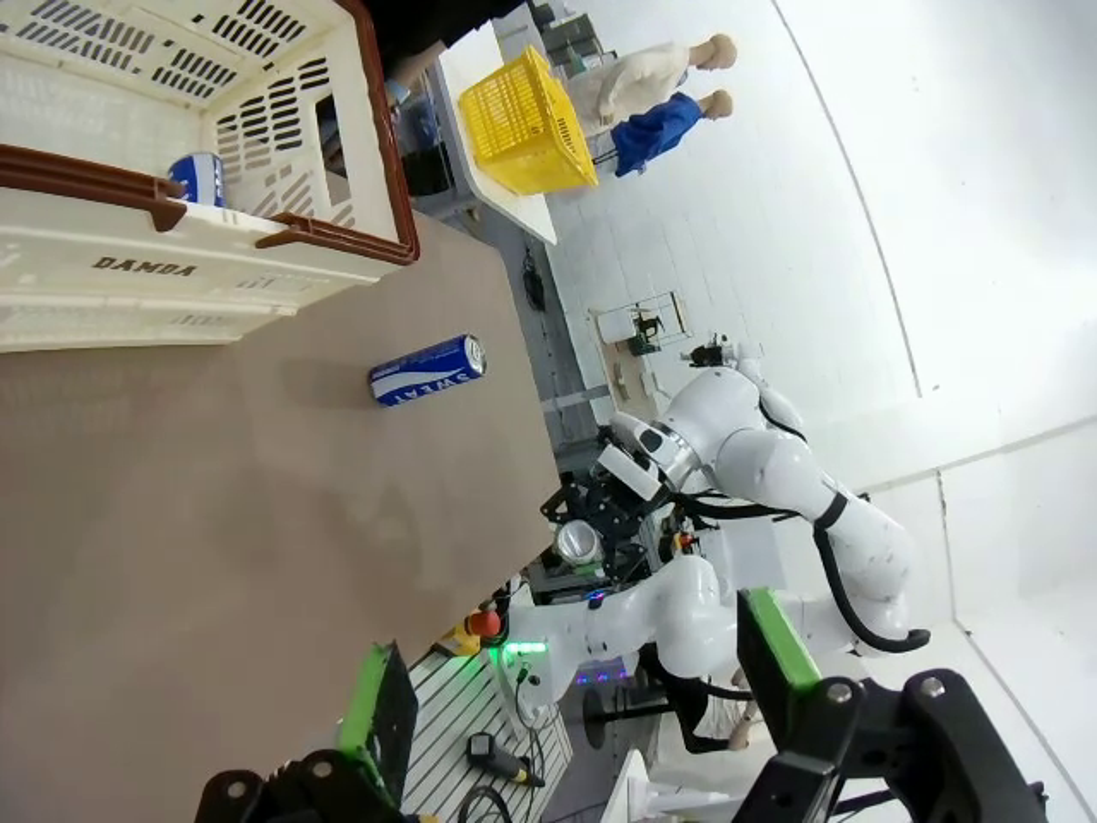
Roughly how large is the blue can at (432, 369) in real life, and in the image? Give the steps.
True span ≈ 13.9 cm
Endpoints: (372, 392), (482, 352)
Span in the image = √((482 − 372)² + (392 − 352)²) = 117 px
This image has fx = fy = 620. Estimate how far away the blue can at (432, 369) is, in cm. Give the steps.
Depth = focal length × true span ÷ span in the image = 620 × 13.9 ÷ 117 = 73.7 cm
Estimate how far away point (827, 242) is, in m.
3.85
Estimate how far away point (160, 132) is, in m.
0.45
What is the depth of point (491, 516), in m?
0.97
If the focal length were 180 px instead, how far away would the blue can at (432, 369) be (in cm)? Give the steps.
Depth = focal length × true span ÷ span in the image = 180 × 13.9 ÷ 117 = 21.4 cm
